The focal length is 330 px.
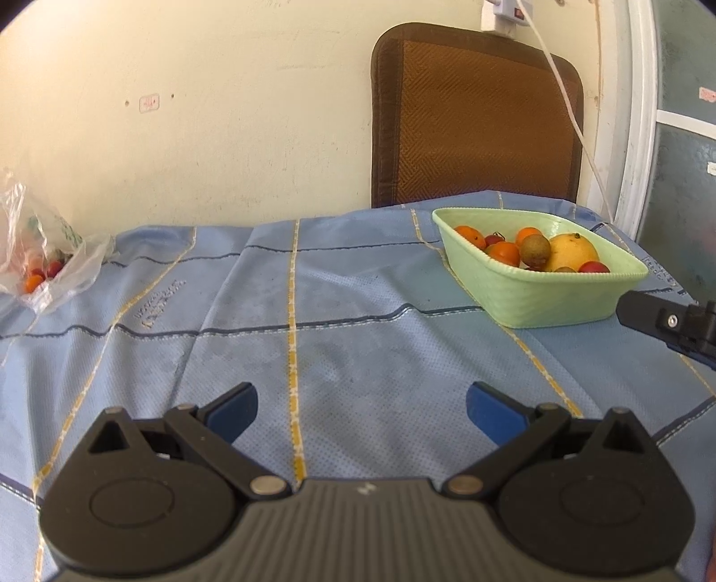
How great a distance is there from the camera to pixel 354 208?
47.5cm

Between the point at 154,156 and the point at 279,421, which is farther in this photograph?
the point at 154,156

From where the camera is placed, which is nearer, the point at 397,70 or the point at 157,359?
the point at 157,359

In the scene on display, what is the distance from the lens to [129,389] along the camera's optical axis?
0.550 feet

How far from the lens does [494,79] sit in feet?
1.22

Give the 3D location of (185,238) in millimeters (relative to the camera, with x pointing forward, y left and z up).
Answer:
(413, 255, 97)

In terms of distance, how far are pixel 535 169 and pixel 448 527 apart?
56.1cm

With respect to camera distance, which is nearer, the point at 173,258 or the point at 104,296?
the point at 104,296

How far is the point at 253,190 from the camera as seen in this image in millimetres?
435

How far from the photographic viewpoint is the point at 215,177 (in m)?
0.41

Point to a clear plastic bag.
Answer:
(45,260)

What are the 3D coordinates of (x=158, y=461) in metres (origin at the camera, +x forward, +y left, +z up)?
(0.059, 0.048, -0.035)

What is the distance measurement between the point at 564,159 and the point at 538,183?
0.08m

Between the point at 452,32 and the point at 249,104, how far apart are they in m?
0.30

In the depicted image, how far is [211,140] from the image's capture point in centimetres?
38.3

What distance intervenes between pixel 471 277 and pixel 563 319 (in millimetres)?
81

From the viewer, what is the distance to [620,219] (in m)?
0.45

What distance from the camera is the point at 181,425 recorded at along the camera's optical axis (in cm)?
7.7
